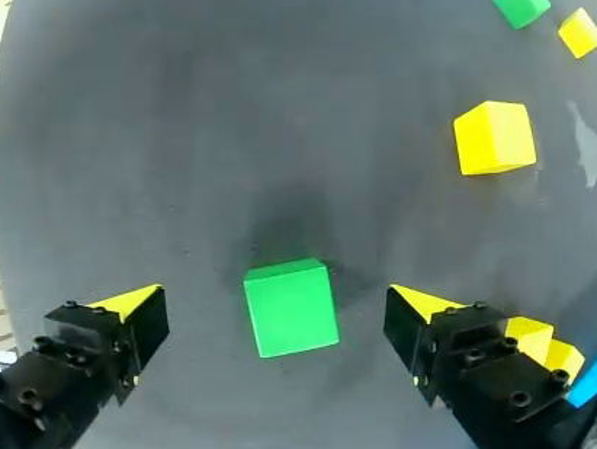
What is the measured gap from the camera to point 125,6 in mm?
130

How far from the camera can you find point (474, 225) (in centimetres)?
13.6

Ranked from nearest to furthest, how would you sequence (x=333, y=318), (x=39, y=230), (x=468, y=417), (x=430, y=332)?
1. (x=468, y=417)
2. (x=430, y=332)
3. (x=333, y=318)
4. (x=39, y=230)

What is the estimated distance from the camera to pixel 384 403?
0.134 m

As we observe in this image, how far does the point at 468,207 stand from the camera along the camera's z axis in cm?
13.6

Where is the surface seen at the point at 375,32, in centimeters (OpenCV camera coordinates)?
(4.2, -10.0, 13.6)

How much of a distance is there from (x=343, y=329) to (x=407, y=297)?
48 millimetres

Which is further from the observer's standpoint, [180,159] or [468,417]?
[180,159]

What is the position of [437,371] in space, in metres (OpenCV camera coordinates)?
(0.037, 0.040, 0.070)

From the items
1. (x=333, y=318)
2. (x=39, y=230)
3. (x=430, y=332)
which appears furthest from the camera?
(x=39, y=230)

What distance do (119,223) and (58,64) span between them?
0.378ft

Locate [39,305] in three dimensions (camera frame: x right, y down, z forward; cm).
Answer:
(-15.0, 5.5, 12.9)

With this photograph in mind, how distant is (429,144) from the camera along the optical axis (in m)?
0.136

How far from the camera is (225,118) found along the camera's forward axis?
0.437 feet

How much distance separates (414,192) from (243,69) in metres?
0.101

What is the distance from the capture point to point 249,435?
0.132 meters

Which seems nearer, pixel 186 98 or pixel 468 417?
pixel 468 417

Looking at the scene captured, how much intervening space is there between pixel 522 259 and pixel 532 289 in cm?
2.2

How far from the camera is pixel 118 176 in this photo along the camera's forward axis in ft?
0.430

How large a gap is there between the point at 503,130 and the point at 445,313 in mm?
87

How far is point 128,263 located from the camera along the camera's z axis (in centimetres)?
13.1

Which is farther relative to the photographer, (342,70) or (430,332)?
(342,70)

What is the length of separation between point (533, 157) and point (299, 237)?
118 mm
